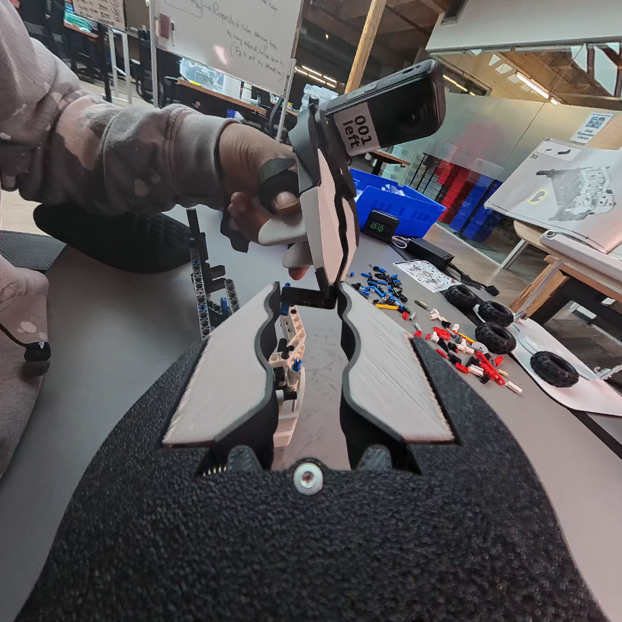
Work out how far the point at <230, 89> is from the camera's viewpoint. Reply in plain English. From where the picture was taken, the point at <230, 89> is about 233.2 centimeters away.
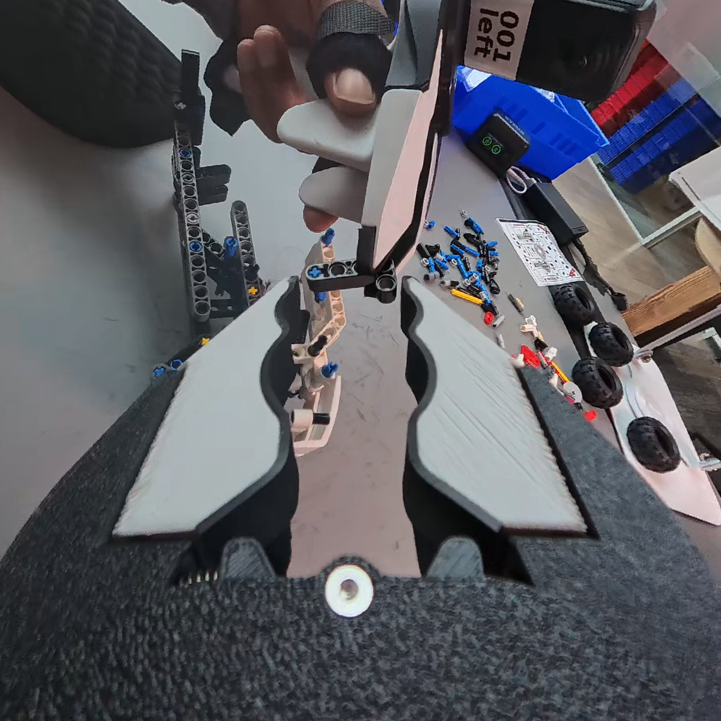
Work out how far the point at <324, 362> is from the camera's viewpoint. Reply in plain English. From where the picture was taken, the point at <324, 362> is about 19.9 centimeters away.
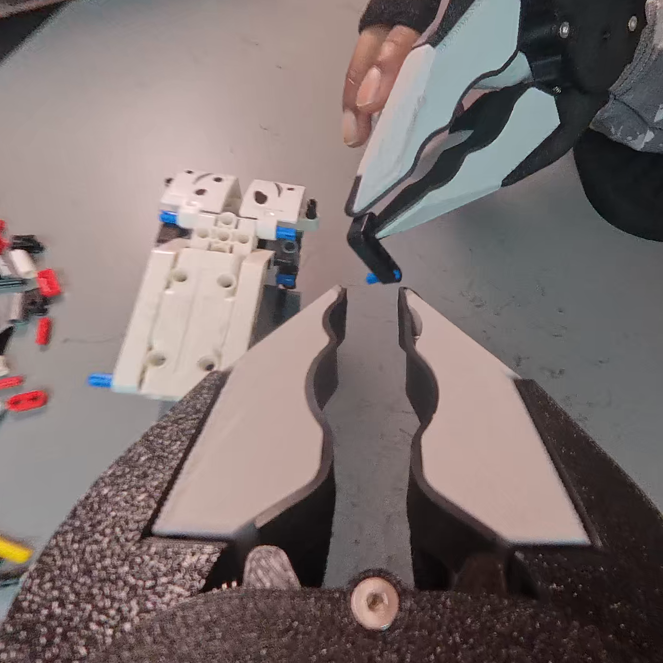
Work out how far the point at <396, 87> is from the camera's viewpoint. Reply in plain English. From where the picture was taken, the point at <396, 87> is about 15.5 centimeters away.
